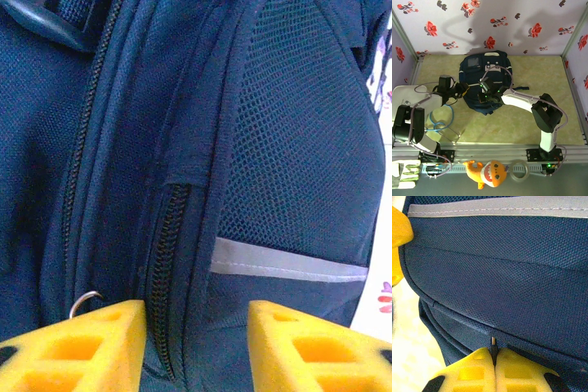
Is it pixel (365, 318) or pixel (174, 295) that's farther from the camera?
Pixel (365, 318)
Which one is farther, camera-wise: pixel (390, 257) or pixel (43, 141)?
Pixel (390, 257)
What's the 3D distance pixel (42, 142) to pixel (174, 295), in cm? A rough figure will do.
Roughly 8 cm
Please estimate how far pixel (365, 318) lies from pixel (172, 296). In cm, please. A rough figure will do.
Roughly 77 cm
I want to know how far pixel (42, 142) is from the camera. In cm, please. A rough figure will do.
Roughly 13 cm
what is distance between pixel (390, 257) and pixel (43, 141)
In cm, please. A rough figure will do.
Roughly 79 cm
